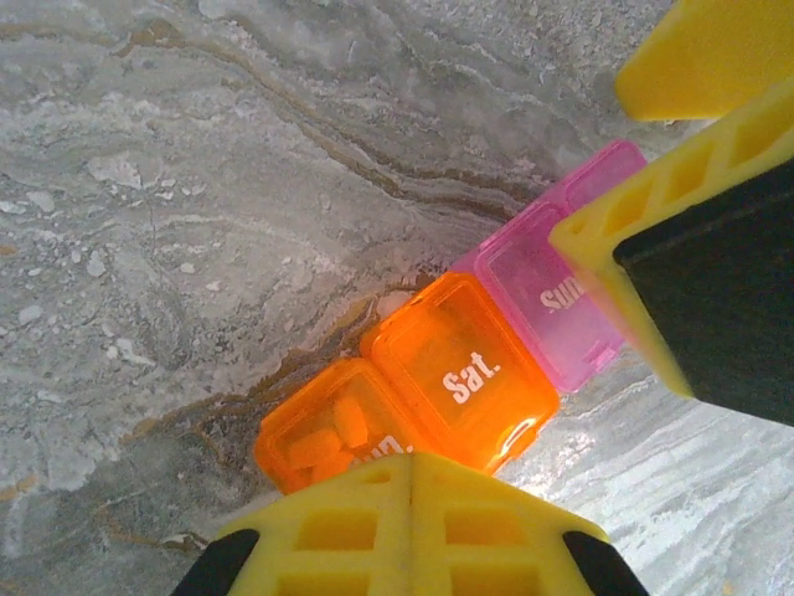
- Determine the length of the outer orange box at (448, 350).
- 41 mm, roughly.
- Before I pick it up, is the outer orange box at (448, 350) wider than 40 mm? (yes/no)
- No
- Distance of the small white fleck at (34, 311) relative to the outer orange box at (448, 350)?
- Roughly 86 mm.
